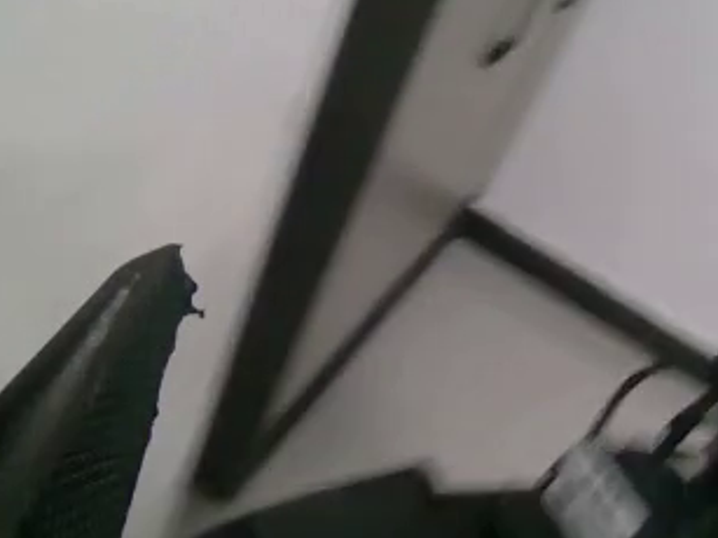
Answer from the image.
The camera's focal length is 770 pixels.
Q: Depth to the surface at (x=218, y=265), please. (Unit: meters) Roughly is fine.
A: 0.48 meters
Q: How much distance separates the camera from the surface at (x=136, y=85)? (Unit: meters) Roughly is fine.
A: 0.35 meters
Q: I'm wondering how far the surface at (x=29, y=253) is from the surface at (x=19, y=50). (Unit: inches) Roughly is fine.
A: 3 inches
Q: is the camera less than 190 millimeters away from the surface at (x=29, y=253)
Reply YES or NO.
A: NO
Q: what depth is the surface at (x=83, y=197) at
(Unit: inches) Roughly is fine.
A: 13 inches
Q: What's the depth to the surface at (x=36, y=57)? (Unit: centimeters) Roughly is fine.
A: 29 centimeters
